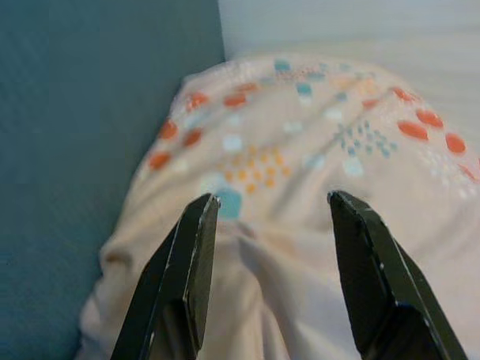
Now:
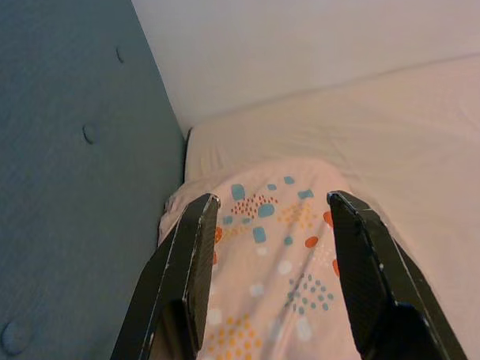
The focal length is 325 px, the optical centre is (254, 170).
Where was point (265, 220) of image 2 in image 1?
[312, 80]
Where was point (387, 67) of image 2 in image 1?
[464, 23]
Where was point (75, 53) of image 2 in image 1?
out of view
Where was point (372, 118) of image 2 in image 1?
[442, 64]
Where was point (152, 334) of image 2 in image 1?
on the gripper
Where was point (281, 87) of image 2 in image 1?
[341, 24]
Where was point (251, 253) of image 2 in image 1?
[291, 99]
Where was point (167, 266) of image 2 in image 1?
on the gripper
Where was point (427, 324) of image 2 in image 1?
on the gripper
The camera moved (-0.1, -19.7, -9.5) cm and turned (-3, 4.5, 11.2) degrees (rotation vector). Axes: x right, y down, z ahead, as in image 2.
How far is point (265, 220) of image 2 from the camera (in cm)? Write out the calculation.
Same point in image 1: (312, 80)
Lens distortion: small
With the camera's turn undone = (312, 80) rotated by (3, -4.5, -11.2) degrees = (267, 55)
Shift in y = 55 − 220 = -165 px
Pixels from centre = 55 − 170 = -115 px
Depth = (focal length × move down − pixels from centre × move ahead) ÷ shift = (325 × (-19.7) − (-115) × (-9.5)) ÷ (-165) = (-6402.5 − 1092.5) ÷ (-165) = -7495 ÷ (-165) = 45.4 cm
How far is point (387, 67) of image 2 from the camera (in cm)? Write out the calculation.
Same point in image 1: (464, 23)
Lens distortion: small
With the camera's turn undone = (464, 23) rotated by (3, -4.5, -11.2) degrees = (402, -26)
Shift in y = -26 − 67 = -93 px
Pixels from centre = -26 − 170 = -196 px
Depth = (focal length × move down − pixels from centre × move ahead) ÷ shift = (325 × (-19.7) − (-196) × (-9.5)) ÷ (-93) = (-6402.5 − 1862) ÷ (-93) = -8264.5 ÷ (-93) = 88.9 cm
